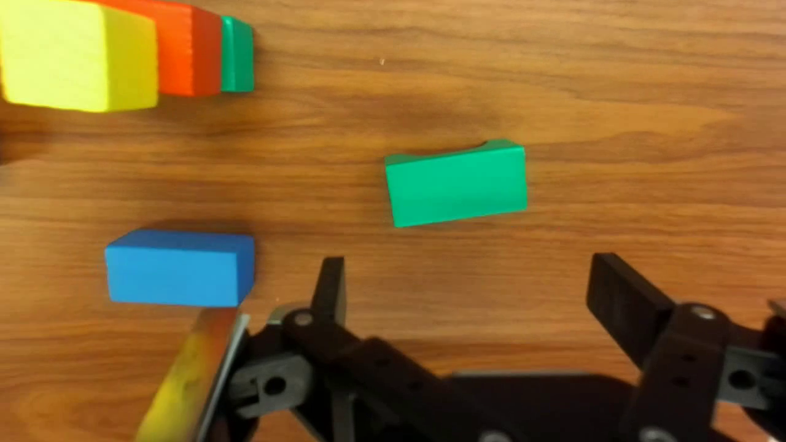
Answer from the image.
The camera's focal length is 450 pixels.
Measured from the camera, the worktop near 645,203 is 24 cm away.
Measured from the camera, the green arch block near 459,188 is 20 cm away.
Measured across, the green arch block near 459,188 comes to 3 cm.
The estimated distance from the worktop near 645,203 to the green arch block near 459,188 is 11 cm.
